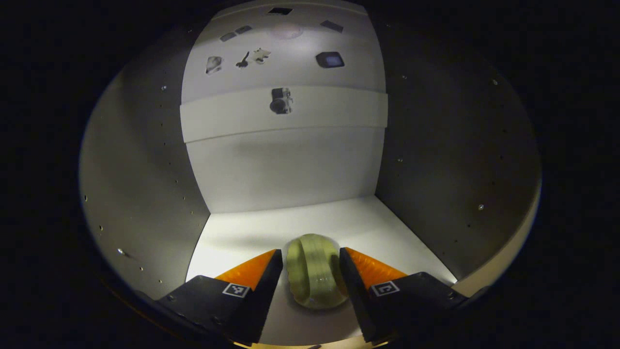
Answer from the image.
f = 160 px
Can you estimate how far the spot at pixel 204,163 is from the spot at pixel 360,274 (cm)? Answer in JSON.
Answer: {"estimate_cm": 27.1}
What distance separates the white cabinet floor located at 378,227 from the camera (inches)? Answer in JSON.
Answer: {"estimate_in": 8.9}
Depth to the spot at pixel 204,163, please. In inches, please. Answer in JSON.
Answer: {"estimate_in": 8.5}
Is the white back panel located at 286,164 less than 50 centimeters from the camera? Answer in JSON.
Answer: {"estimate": true}
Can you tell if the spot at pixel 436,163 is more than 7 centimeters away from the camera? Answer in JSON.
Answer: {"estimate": true}
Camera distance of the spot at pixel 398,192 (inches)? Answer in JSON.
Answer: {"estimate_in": 9.6}
